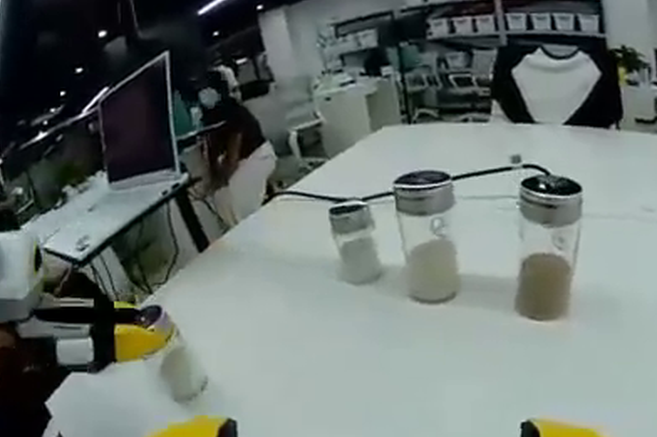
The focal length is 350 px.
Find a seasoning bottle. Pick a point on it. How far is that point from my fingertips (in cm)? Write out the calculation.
Where the fingertips would meet: pixel (407, 410), depth: about 12.8 cm
Seasoning bottle: pixel (424, 196), depth: about 29.5 cm
Forward = object depth - fingertip depth = 29.5 - 12.8 = 16.7 cm
Right of the fingertips: about 2.9 cm
Down from the fingertips: about -11.5 cm
Straight-line distance = sqrt(forward^2 + right^2 + down^2) = sqrt(16.7^2 + 2.9^2 + (-11.5)^2) = 20.5 cm
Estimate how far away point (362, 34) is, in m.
4.54
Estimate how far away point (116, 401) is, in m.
0.29
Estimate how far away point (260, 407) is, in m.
0.28
